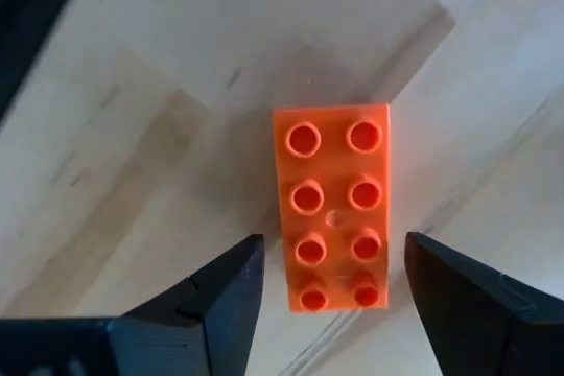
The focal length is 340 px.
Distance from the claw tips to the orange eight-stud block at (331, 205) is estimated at 19 mm.
